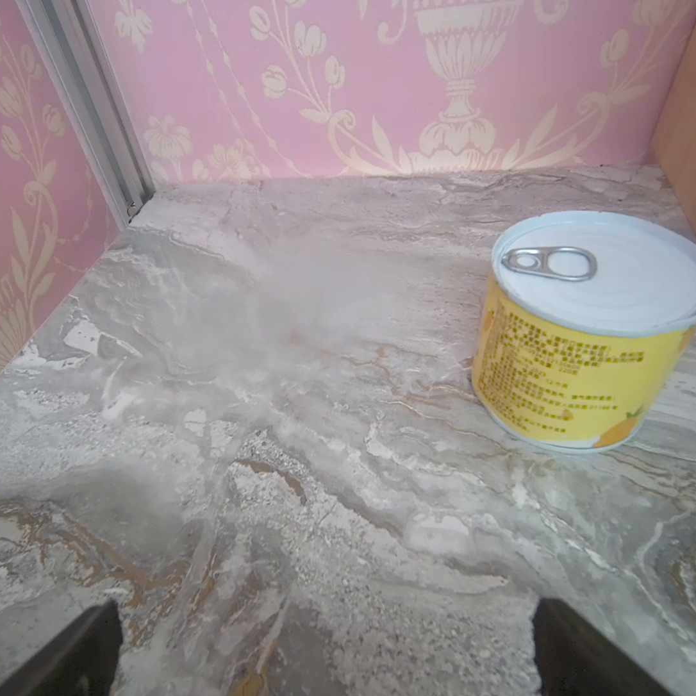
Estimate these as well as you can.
[INFO] the yellow tin at pixel x=594, y=332 above/below tool axis (wrist cam) (meters): up: 0.04
[INFO] the yellow tin at pixel x=594, y=332 offset from the jaw tips along pointing direction (meters): 0.07
[INFO] the yellow tin at pixel x=594, y=332 offset from gripper (L/R) (meters): right: 0.09
